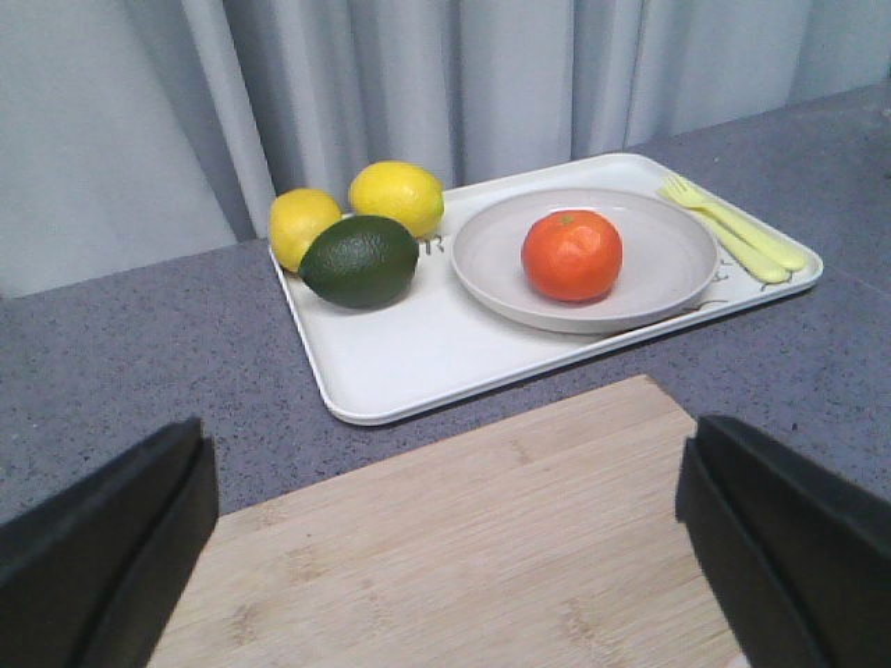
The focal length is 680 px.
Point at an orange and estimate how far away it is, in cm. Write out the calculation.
Location: (571, 253)
Endpoints: (521, 256), (621, 256)
Apparent size = 621 - 521 = 100 px
True size ≈ 6.8 cm
Depth = focal length × true size / apparent size = 680 × 6.8 / 100 = 46.2 cm
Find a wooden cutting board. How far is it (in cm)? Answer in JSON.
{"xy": [521, 542], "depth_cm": 32.0}
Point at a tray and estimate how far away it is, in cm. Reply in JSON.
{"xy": [422, 354], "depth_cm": 45.8}
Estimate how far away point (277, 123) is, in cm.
60.2
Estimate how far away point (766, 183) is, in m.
0.65
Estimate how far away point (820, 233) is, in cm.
56.6
